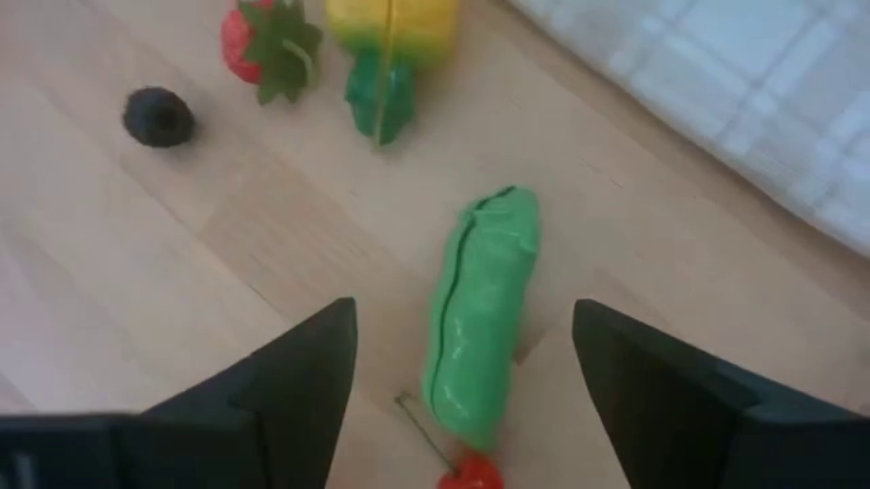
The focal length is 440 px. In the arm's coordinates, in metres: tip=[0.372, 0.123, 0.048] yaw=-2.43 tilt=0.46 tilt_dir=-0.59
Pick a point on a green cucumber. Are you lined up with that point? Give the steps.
Green cucumber: pixel (479, 326)
Going straight down, the gripper lands at: (479, 306)
Offset right in the picture ≈ 0.000 m
Offset up in the picture ≈ -0.006 m
Picture right, in the arm's axes = (cos(yaw), sin(yaw)) = (cos(-2.43), sin(-2.43)) = (-0.757, -0.653)
Picture up, in the arm's axes = (-sin(yaw), cos(yaw)) = (0.653, -0.757)
Move = offset right × picture right + offset up × picture up = 0.000 × (-0.757, -0.653) + (-0.006) × (0.653, -0.757) = (-0.004, 0.005) m
New position = tip + move = (0.372, 0.123) + (-0.004, 0.005) = (0.368, 0.128) m
Length of the move = √((-0.004)² + 0.005²) = 0.006 m
Lined up (within 0.02 m)? 0.006 < 0.02, so yes
